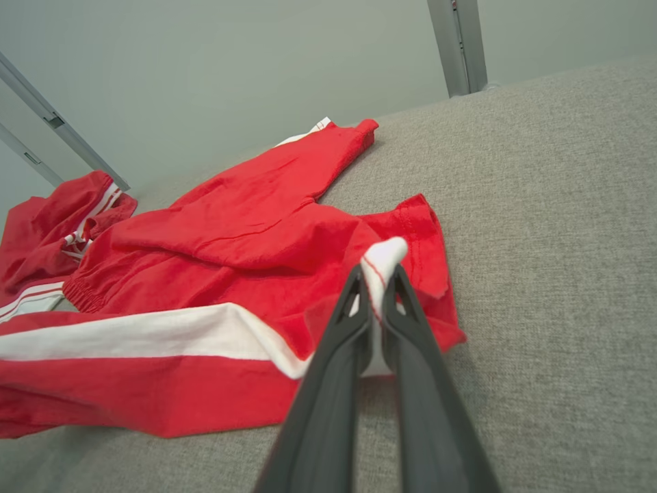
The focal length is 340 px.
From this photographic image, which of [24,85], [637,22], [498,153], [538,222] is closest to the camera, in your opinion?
[538,222]

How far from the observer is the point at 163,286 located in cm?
23.7

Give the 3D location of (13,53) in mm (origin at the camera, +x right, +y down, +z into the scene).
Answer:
(-643, -395, 714)

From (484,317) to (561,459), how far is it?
0.184ft

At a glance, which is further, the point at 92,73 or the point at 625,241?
the point at 92,73

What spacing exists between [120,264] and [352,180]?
189 mm

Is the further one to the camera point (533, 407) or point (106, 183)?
point (106, 183)

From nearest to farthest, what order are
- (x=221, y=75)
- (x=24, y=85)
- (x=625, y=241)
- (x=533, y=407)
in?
1. (x=533, y=407)
2. (x=625, y=241)
3. (x=221, y=75)
4. (x=24, y=85)

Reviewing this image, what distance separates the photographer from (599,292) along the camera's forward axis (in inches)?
4.89

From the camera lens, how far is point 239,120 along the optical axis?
70.2 cm

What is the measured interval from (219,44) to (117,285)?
0.503 metres

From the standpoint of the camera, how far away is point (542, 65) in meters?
0.486

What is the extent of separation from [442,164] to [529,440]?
17.0 cm

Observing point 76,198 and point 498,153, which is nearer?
point 498,153

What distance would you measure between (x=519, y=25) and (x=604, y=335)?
53.1cm

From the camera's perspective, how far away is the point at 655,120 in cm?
17.1

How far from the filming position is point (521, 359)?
0.123 m

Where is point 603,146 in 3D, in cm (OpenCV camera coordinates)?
(15.6, -5.7, 17.3)

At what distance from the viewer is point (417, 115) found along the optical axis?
30.7cm

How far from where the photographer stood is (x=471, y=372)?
5.05 inches

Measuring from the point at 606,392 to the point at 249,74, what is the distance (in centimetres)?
67.6

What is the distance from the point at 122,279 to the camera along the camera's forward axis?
0.267m

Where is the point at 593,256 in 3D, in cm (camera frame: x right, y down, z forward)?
(11.6, 0.4, 13.4)
